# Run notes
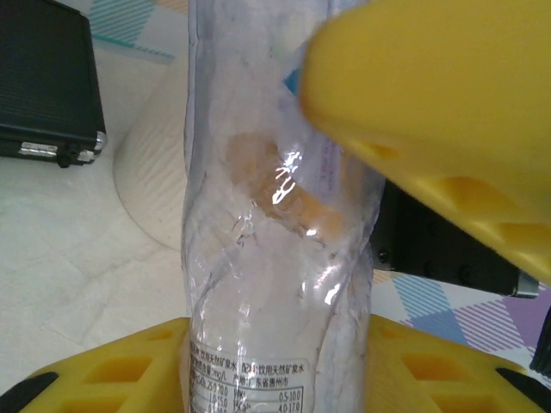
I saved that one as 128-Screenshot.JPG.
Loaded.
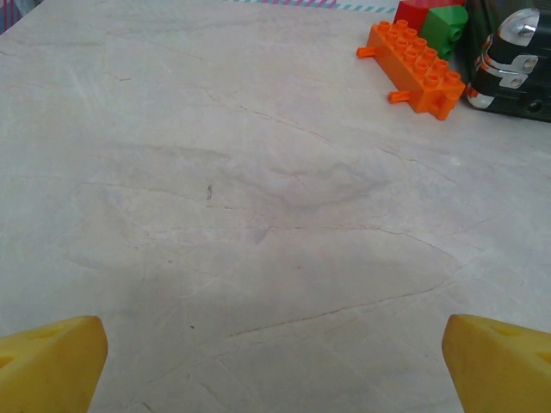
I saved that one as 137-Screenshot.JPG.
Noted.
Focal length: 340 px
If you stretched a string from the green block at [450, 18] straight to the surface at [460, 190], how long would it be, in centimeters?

16.2 centimeters

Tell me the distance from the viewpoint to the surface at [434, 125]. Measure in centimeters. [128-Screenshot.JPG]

4.0 centimeters

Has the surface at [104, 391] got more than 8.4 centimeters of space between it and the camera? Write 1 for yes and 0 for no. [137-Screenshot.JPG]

1

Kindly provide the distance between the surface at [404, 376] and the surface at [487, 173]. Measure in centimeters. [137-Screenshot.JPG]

14.0 centimeters

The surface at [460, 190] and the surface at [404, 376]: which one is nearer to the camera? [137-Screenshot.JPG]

the surface at [404, 376]

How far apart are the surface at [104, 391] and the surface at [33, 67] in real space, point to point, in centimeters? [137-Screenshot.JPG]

26.1 centimeters

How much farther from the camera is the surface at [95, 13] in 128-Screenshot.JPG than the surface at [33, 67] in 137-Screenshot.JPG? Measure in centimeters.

23.5 centimeters

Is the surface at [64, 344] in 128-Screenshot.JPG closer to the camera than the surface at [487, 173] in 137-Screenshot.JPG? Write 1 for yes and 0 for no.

0

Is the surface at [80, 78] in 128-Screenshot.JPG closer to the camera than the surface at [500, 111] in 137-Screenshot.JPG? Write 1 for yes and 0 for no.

0

